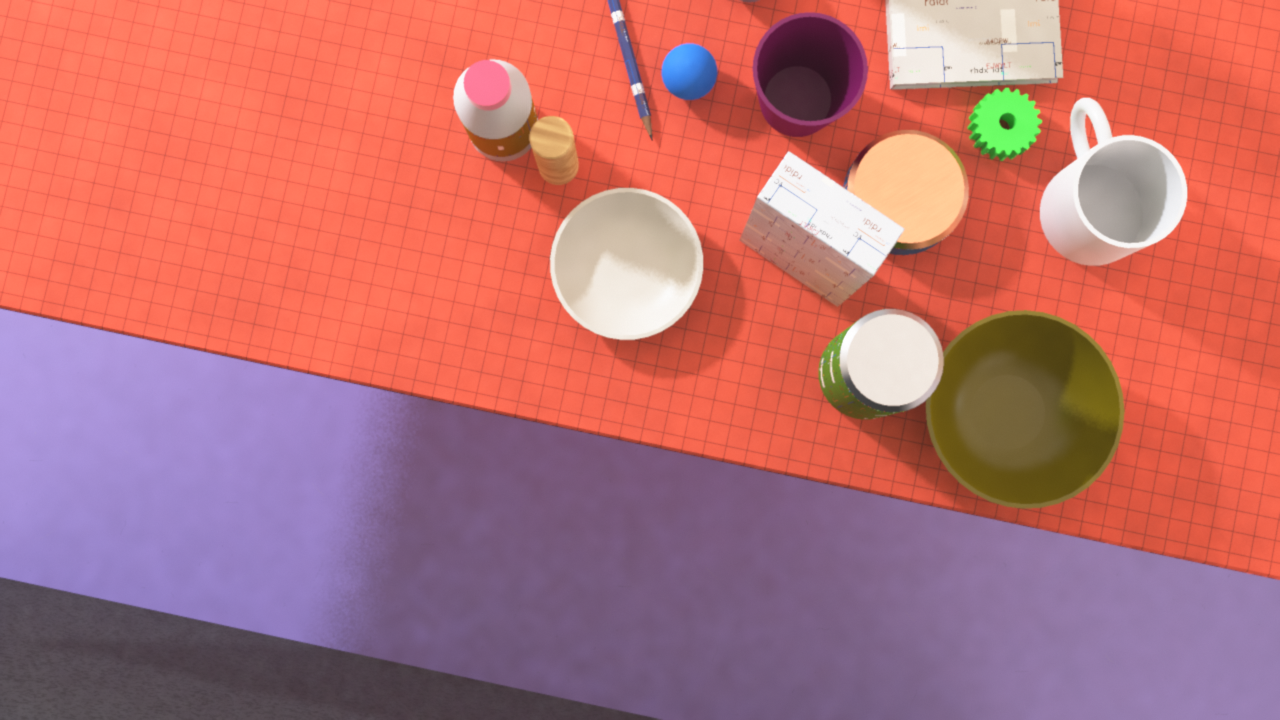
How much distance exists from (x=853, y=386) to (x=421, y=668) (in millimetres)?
959

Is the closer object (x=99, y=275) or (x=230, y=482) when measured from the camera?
(x=99, y=275)

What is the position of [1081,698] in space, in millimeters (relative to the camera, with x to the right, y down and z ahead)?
(519, 398, 1750)

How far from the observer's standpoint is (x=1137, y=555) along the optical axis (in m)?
1.763

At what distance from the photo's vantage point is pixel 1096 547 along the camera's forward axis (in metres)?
1.764

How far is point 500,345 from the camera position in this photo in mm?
1065

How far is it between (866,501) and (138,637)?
2.722 ft

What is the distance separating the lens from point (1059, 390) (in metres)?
1.055

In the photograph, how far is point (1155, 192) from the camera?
1.039 meters

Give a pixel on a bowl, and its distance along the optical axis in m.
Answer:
[626,263], 1.066 m

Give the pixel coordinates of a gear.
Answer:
(1013, 115)

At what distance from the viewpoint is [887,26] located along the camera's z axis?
108.1 cm

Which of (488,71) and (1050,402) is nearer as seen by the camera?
(488,71)

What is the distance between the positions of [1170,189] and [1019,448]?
20.5cm

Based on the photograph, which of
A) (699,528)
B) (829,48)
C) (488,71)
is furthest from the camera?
(699,528)

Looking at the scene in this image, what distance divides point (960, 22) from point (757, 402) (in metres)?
0.309

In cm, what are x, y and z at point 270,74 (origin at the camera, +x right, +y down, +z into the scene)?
(-26.8, -20.7, 108.1)

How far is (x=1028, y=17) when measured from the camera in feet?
3.506

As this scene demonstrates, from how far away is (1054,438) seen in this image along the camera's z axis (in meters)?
1.053
